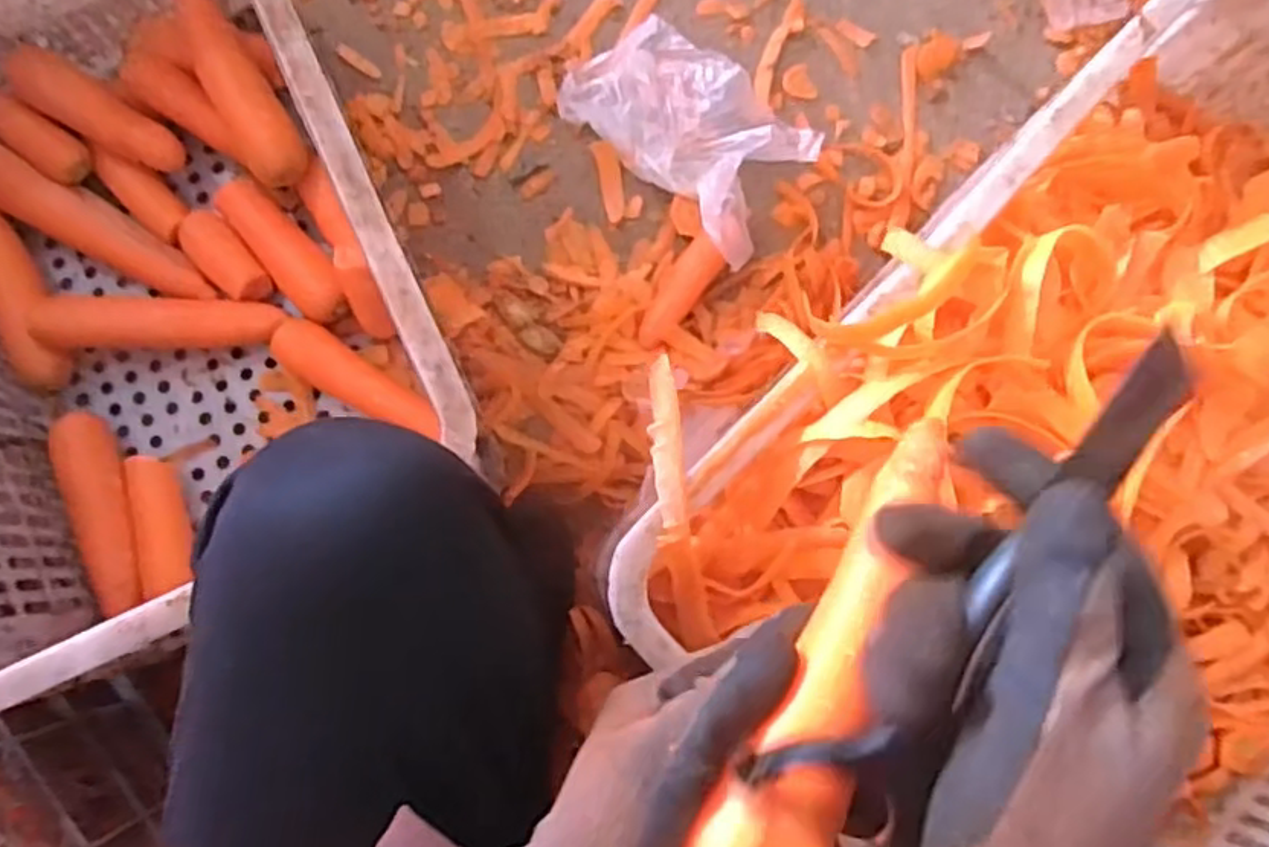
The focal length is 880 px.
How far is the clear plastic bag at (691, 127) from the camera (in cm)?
74.3
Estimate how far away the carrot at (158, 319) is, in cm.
69.2
